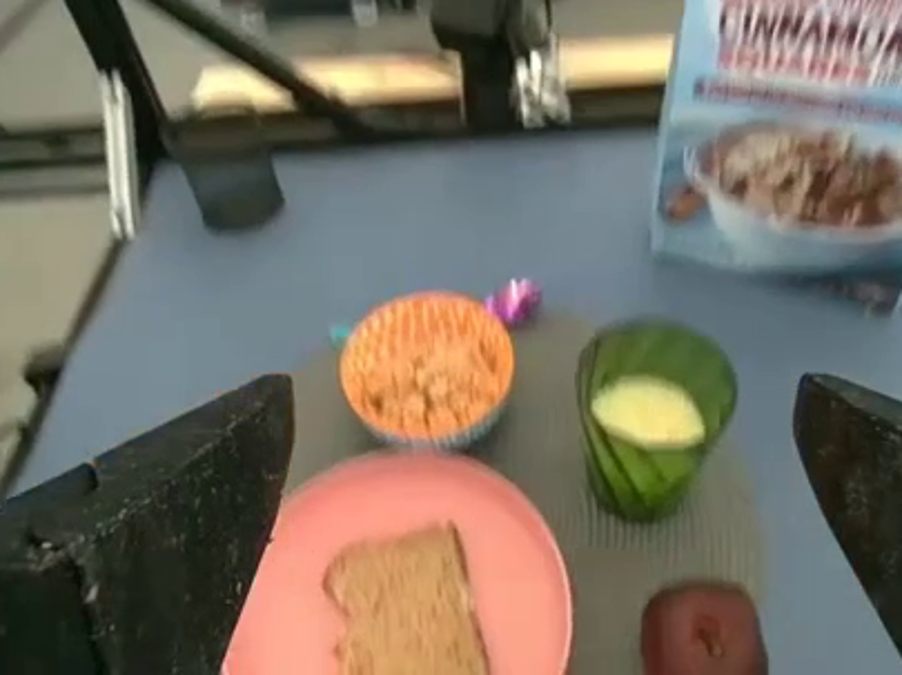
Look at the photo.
[request] With the camera turning rightward, would whatever is at the centre of the current view leave the shot later or earlier than the fruit near 700,638?
[a] earlier
[b] later
[reply] a
[request] Cutting the print down the middle and keeping only the right piece, would you still have most of the fruit near 700,638?
[a] no
[b] yes
[reply] b
[request] Sliding a ruler held flat across the picture from its top edge downward, which of the green cup or the fruit near 700,638 does the ruler reach first?
[a] the green cup
[b] the fruit
[reply] a
